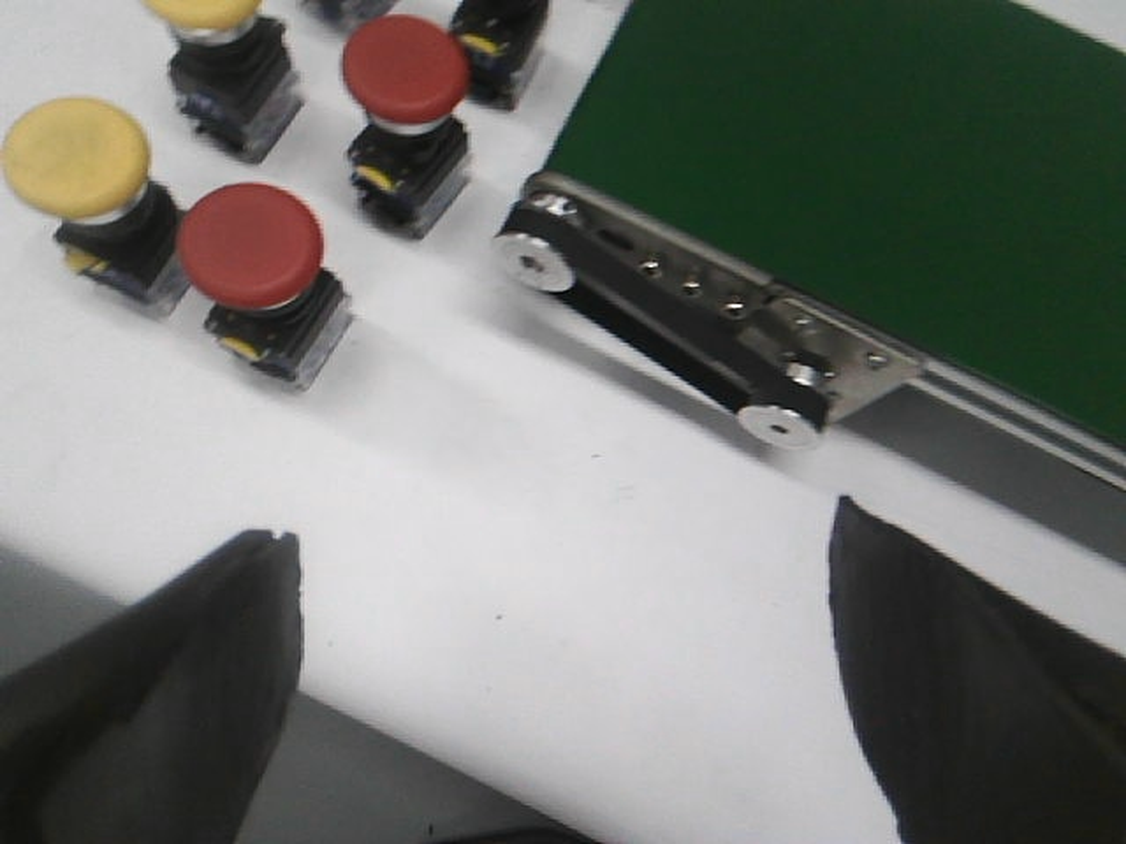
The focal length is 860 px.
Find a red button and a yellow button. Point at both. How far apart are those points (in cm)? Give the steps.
Red button: at (248, 241), depth ≈ 24.1 cm
Yellow button: at (76, 153), depth ≈ 23.9 cm
Offset across the image ≈ 5.2 cm
Depth offset = 24.1 − 23.9 = 0.2 cm
Straight-line distance = √(offset across the image² + depth offset²) = √(5.2² + 0.2²) = 5.2 cm
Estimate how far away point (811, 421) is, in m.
0.277
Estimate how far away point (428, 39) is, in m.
0.271
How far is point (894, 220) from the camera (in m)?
0.274
